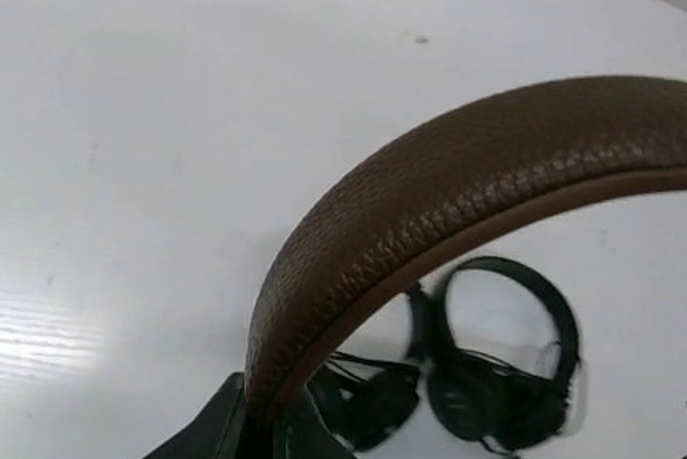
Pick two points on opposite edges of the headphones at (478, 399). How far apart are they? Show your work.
Actual size ≈ 14.0 cm
Opposite edges: (410, 321), (521, 449)
Size in pixels = √((521 − 410)² + (449 − 321)²) = 169 px
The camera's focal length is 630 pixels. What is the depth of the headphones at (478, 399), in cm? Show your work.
Distance = focal length × actual size ÷ size in pixels = 630 × 14.0 ÷ 169 = 52.2 cm
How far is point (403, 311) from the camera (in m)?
0.547
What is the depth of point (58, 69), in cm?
46.6
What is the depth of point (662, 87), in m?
0.094
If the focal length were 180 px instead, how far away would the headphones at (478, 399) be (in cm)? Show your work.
Distance = focal length × actual size ÷ size in pixels = 180 × 14.0 ÷ 169 = 14.9 cm
